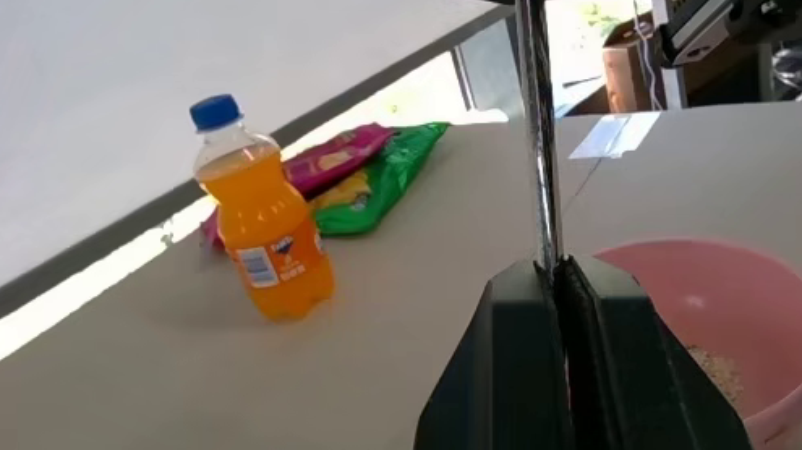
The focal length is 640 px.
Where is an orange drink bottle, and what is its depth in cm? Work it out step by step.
Location: (263, 224)
Endpoints: (204, 101), (309, 311)
Size in pixels = √((309 − 204)² + (311 − 101)²) = 235 px
Physical size ≈ 16.2 cm
Depth = focal length × physical size ÷ size in pixels = 640 × 16.2 ÷ 235 = 44.1 cm
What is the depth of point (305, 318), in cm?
46.2
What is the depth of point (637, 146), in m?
0.583
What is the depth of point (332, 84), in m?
0.966
